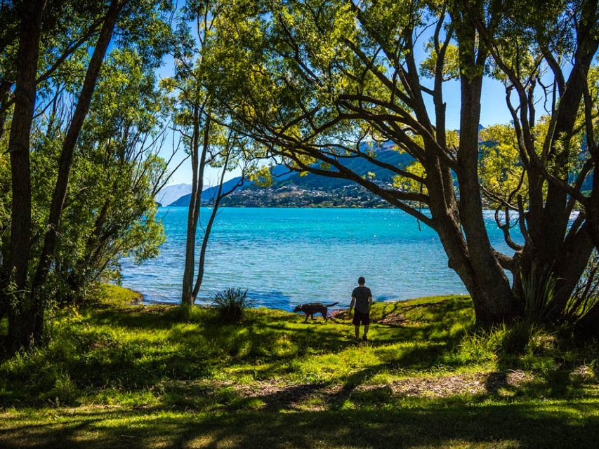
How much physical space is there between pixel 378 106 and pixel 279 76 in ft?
17.0

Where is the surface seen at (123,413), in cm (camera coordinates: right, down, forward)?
(-297, 320, 741)

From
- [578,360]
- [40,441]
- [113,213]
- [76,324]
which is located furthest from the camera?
[113,213]

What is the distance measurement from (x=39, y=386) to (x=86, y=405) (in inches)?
64.6

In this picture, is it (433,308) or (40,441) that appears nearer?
(40,441)

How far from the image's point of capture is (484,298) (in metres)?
12.6

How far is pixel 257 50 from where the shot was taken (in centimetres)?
1182

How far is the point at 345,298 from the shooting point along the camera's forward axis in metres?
27.9

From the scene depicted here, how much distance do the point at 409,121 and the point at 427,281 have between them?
24259mm

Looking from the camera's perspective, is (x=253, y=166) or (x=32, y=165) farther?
(x=253, y=166)

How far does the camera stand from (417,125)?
40.3 feet

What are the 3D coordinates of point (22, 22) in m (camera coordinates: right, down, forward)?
(-6.28, -4.57, 9.89)

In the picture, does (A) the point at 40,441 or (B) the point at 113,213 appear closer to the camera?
(A) the point at 40,441

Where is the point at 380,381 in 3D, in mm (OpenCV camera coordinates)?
(1760, 3394, 9516)

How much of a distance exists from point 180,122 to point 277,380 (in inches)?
395

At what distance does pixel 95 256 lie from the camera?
1751 cm

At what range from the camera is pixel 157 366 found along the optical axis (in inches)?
406

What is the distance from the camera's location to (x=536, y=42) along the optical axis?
33.9 feet

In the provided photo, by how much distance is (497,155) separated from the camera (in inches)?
776

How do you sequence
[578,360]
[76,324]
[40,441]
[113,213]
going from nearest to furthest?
[40,441] → [578,360] → [76,324] → [113,213]

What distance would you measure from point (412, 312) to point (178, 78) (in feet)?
41.5

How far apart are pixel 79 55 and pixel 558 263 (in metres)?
15.9

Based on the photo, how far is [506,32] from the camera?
33.2 feet
